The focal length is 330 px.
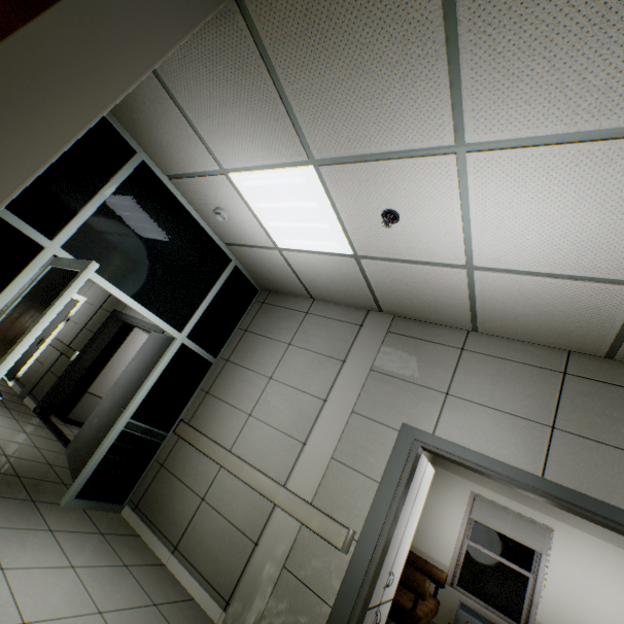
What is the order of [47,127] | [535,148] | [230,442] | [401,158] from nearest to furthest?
[47,127] < [535,148] < [401,158] < [230,442]

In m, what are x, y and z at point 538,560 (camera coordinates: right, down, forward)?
(4.00, 4.41, 5.78)

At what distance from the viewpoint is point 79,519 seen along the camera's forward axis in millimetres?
3198

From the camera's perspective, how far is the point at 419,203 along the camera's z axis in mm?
2258

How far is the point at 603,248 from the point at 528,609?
6.78 m

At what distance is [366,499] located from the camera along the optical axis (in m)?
2.85

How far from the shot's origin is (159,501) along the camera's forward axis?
3.68m

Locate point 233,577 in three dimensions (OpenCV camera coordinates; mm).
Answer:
(-714, 2401, 2932)

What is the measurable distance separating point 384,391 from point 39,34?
10.7 feet

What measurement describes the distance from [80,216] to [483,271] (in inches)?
136

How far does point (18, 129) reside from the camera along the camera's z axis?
111 cm

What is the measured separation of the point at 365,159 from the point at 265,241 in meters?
1.77

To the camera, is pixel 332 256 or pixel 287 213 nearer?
pixel 287 213

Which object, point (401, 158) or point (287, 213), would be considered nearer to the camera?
point (401, 158)

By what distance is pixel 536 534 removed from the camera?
5876 millimetres

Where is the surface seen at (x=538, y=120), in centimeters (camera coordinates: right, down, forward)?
(104, -88, 155)

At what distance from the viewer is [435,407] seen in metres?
3.05

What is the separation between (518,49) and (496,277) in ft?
4.92

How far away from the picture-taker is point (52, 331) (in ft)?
23.2

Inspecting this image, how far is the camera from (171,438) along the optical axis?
4119mm

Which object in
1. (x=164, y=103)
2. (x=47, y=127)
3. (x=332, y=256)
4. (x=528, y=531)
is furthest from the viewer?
(x=528, y=531)

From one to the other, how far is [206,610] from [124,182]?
401cm

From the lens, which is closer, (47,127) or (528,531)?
(47,127)
